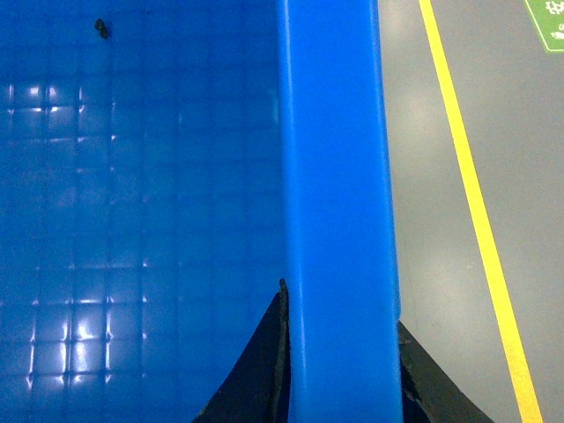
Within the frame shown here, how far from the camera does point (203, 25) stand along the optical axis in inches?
9.20

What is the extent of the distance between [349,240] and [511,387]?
1276 mm

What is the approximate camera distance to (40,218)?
0.717 ft

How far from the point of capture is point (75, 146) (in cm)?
22.5

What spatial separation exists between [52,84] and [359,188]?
0.825 ft

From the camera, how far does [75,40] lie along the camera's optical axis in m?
0.24

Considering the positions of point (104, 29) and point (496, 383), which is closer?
point (104, 29)

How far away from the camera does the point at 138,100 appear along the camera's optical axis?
0.738ft

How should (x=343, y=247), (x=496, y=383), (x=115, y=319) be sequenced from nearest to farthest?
(x=343, y=247), (x=115, y=319), (x=496, y=383)

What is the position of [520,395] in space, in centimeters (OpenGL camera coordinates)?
(68.7, -52.4, -104.0)

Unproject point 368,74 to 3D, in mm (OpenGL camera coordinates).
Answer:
(15, 27, -67)

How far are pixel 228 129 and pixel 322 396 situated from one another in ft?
0.62

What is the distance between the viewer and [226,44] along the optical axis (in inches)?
9.15

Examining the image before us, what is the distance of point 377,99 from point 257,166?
164 millimetres

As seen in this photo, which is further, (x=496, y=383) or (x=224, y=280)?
(x=496, y=383)

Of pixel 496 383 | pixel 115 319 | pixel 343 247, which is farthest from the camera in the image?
pixel 496 383

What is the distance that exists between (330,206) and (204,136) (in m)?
0.18

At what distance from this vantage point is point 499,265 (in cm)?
112.9

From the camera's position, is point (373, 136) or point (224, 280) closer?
point (373, 136)

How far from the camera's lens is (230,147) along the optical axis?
0.22 meters

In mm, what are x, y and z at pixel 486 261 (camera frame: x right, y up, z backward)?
(635, -137, -1126)

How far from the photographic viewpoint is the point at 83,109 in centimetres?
22.6

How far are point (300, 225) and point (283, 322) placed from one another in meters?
0.02
